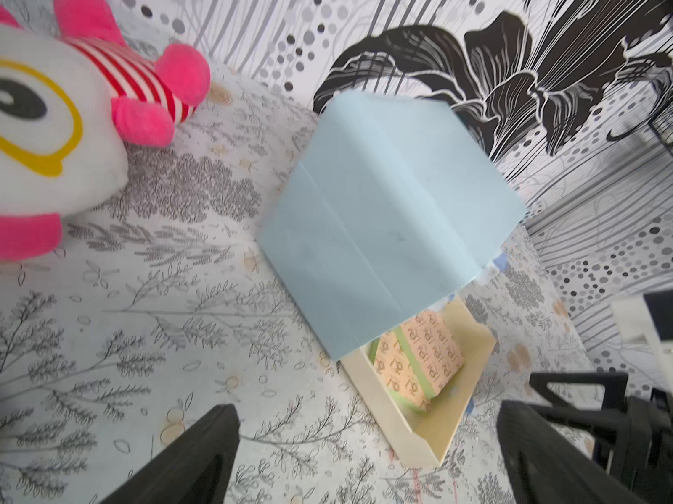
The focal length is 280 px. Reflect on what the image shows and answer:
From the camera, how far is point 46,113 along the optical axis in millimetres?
174

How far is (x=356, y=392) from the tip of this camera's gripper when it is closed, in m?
0.185

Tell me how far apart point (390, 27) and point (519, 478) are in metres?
0.469

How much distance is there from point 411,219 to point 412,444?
0.180m

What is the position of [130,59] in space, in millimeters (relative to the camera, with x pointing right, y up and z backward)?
(-158, 141, -238)

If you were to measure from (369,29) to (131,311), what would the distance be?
0.413 meters

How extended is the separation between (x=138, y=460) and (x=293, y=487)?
0.099 metres

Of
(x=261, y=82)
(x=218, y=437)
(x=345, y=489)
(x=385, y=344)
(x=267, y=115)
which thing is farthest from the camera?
(x=261, y=82)

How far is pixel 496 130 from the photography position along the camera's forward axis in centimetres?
53.3

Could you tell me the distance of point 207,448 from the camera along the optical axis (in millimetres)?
82

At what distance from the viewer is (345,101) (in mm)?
171

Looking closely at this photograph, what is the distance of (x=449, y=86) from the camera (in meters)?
0.457

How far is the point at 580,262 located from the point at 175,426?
0.867 m

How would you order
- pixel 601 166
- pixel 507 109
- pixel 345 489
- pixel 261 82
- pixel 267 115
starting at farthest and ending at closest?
pixel 601 166 → pixel 507 109 → pixel 261 82 → pixel 267 115 → pixel 345 489

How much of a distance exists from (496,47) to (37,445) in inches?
24.22

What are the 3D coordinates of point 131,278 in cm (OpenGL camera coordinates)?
(-14.7, -1.8, -22.2)

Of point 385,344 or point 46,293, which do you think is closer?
point 46,293

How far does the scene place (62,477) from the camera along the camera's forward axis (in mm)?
161

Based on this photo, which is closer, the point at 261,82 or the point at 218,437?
the point at 218,437

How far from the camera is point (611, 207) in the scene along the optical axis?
0.631 m

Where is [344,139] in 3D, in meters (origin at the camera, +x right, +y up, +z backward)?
(0.006, 0.064, -0.173)

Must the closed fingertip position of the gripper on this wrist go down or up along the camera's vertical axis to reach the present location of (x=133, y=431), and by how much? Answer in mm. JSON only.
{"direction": "down", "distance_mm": 50}

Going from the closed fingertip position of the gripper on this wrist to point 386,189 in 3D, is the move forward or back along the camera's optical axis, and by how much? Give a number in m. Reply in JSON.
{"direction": "forward", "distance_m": 0.071}

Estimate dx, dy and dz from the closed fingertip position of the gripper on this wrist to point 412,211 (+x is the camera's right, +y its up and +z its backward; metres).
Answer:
(0.035, 0.073, -0.066)

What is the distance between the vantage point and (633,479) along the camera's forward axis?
5.93 inches

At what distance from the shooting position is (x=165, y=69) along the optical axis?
0.814 feet

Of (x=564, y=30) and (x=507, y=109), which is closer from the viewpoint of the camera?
(x=564, y=30)
